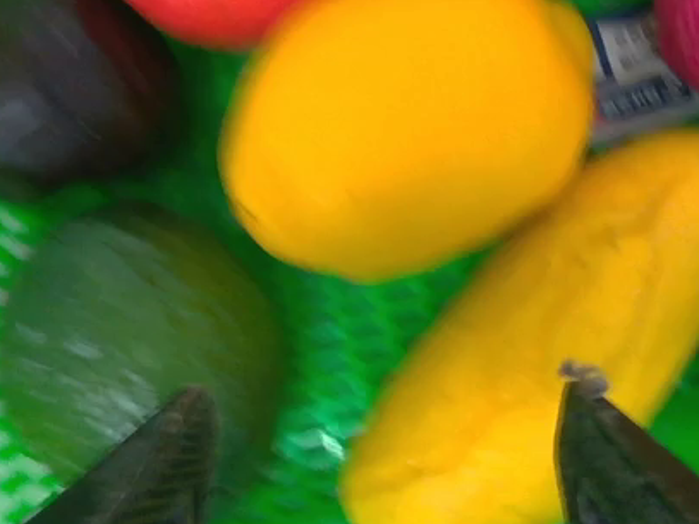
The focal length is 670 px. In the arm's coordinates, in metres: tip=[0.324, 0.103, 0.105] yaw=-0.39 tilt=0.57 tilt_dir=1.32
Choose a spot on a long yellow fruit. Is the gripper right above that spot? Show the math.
Long yellow fruit: at (572, 354)
Spot straight below the gripper: (406, 359)
Offset right in the picture: about 0.035 m
Offset up in the picture: about 0.002 m
Picture right, in the arm's axes = (cos(yaw), sin(yaw)) = (cos(-0.39), sin(-0.39)) = (0.925, -0.380)
Picture up, in the arm's axes = (-sin(yaw), cos(yaw)) = (0.380, 0.925)
Move = offset right * picture right + offset up * picture up = 0.035 * (0.925, -0.380) + 0.002 * (0.380, 0.925) = (0.033, -0.011) m
Target = tip + move = (0.324, 0.103) + (0.033, -0.011) = (0.357, 0.092) m
Length of the move = sqrt(0.033^2 + (-0.011)^2) = 0.035 m
Lined up (within 0.02 m)? 0.035 >= 0.02, so no
